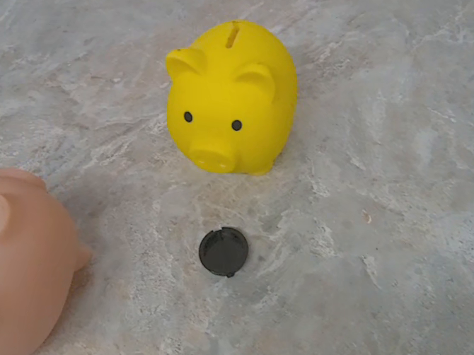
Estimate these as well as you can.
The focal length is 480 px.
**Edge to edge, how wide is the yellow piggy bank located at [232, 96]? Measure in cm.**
9.4 centimeters

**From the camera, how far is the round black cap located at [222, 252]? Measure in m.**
0.356 meters

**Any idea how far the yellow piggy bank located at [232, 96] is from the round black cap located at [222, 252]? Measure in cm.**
10.8 centimeters

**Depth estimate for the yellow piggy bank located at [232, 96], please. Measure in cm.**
33.3 centimeters

